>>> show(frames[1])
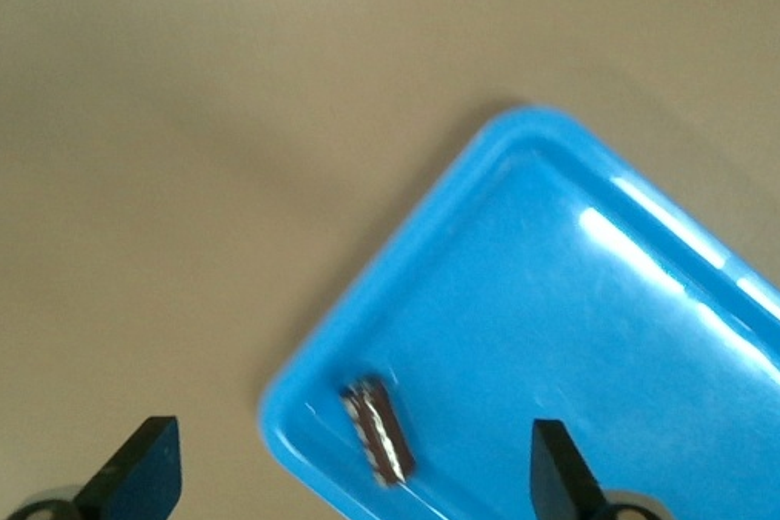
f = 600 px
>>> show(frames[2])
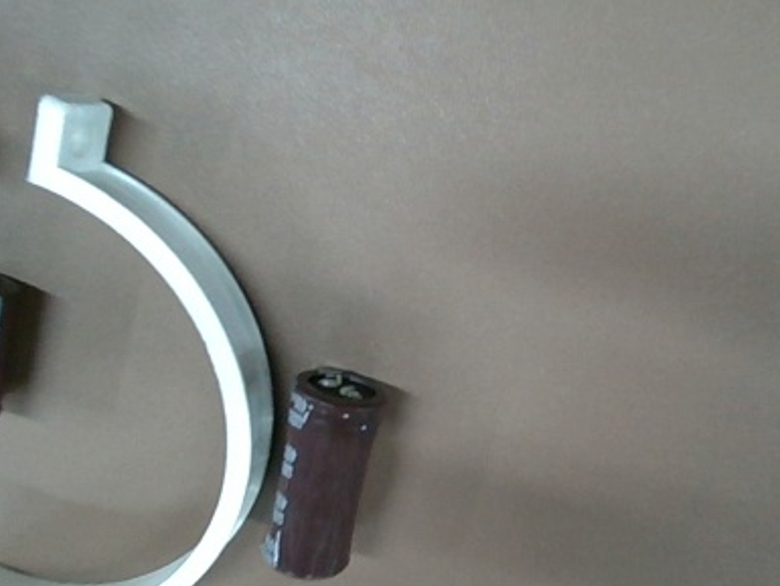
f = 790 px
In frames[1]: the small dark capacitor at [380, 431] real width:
1.0 inches
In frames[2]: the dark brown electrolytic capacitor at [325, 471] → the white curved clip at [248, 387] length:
1.4 inches
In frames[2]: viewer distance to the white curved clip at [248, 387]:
9.6 inches
